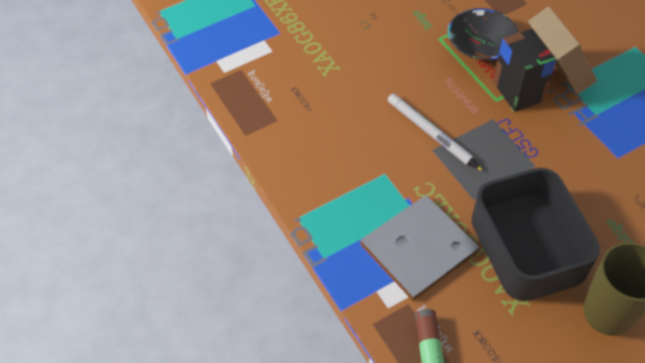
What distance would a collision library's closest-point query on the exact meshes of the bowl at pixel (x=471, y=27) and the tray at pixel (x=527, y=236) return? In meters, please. 0.178 meters
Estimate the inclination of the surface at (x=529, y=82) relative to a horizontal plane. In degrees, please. 90 deg
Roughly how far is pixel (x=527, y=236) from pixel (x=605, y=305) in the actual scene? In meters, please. 0.130 meters
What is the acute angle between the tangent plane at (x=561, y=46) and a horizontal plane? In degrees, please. 30 deg
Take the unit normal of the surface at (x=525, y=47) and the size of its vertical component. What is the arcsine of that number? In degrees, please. 90 deg
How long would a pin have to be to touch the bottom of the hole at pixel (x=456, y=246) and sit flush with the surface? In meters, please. 0.006 meters
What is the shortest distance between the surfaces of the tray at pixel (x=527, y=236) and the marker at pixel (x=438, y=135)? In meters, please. 0.041 meters
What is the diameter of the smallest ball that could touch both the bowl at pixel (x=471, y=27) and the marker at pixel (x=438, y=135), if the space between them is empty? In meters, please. 0.095 meters
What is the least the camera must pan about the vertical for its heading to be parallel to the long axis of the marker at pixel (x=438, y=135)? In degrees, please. 40 deg
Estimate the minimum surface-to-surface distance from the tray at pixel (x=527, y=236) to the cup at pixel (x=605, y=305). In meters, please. 0.010 meters
